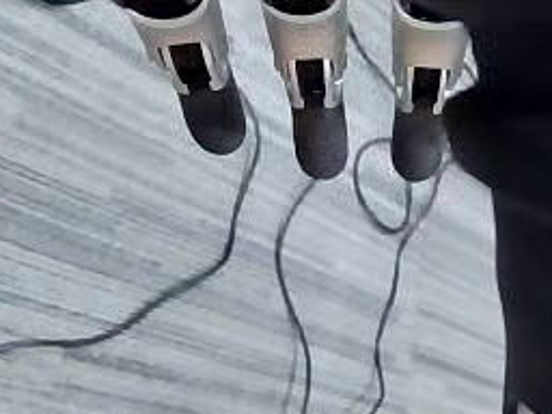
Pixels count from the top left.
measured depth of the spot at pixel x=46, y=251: 0.653 m
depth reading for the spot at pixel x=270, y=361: 0.776 m
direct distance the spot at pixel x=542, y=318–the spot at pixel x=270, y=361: 0.735 m
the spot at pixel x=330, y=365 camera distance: 0.824 m
